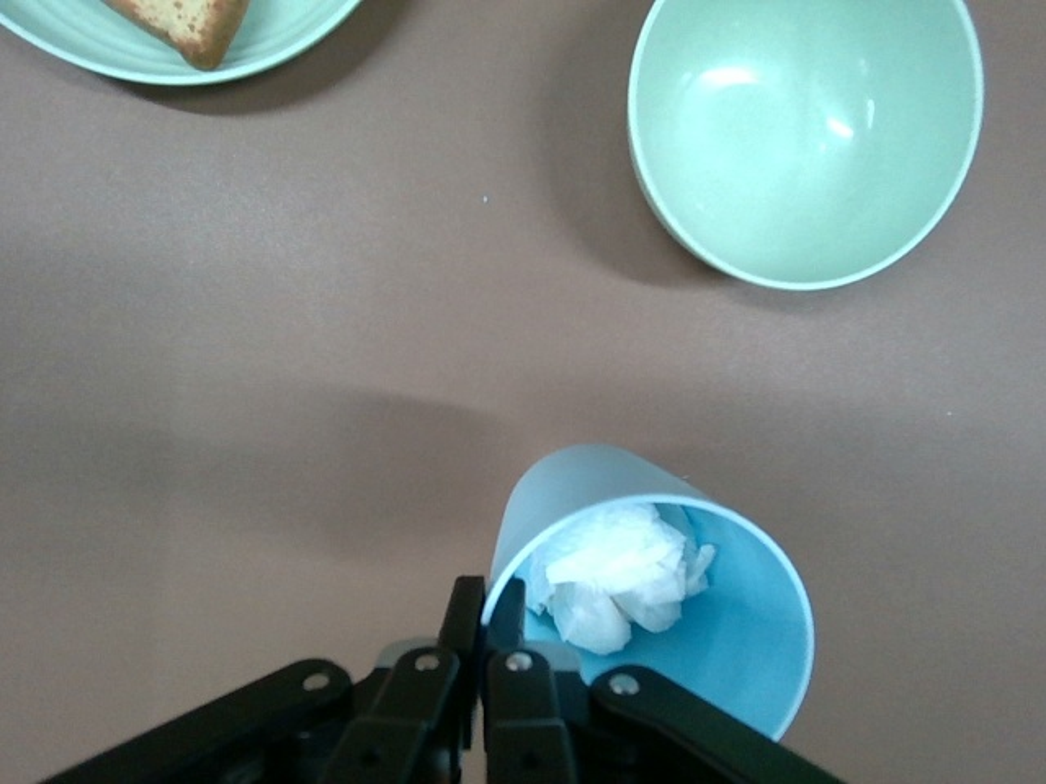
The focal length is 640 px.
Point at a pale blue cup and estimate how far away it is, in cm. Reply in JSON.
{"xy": [744, 629], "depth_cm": 16.2}
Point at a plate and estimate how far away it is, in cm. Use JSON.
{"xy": [275, 43], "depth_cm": 25.9}
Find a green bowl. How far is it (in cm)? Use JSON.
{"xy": [804, 138], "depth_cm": 27.6}
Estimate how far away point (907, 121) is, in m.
0.255
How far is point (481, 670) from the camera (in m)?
0.132
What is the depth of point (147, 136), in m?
0.269
